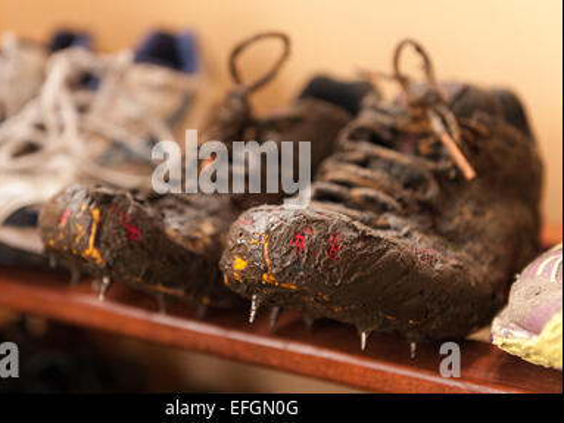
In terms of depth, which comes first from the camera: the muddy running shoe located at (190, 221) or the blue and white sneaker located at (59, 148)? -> That would be the muddy running shoe.
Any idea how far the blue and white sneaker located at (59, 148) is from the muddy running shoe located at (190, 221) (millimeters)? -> Approximately 188 mm.
